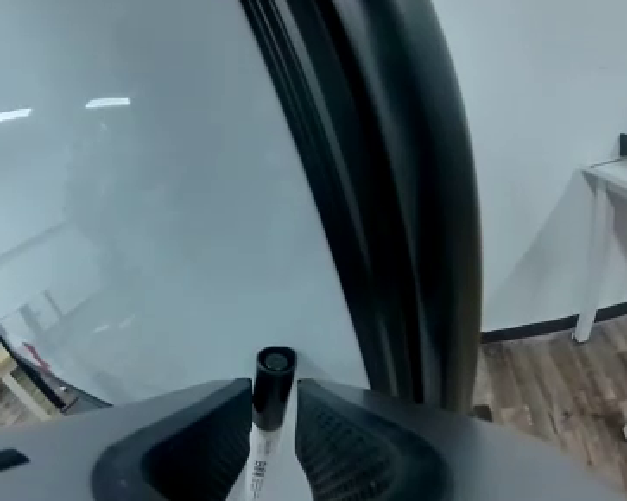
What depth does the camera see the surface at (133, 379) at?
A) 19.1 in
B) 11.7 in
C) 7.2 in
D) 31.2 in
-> C
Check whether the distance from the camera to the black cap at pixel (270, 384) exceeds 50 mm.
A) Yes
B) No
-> A
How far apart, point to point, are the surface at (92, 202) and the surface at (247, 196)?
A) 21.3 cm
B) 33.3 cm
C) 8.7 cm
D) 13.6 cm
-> C
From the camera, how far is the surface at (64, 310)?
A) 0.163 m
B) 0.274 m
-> A
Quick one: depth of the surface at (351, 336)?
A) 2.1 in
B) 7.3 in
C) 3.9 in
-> C
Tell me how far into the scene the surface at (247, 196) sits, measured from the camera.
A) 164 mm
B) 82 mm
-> B
